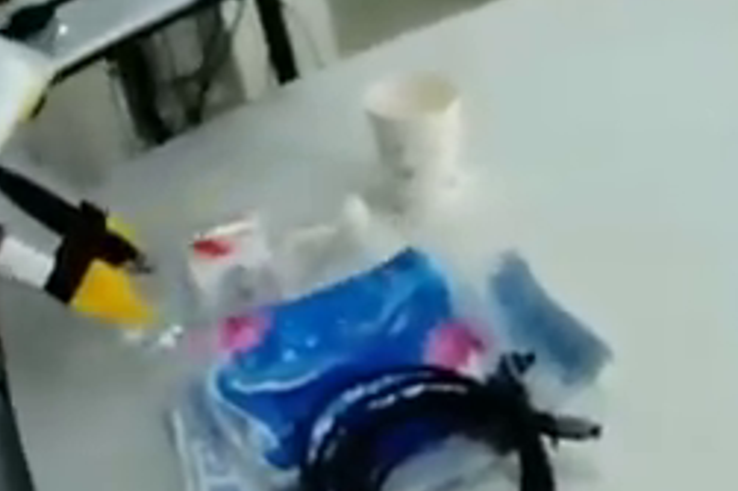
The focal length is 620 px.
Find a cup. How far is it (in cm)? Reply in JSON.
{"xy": [430, 130], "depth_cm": 38.8}
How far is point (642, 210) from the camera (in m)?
0.411
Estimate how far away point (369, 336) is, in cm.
29.6
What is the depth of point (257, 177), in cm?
50.5
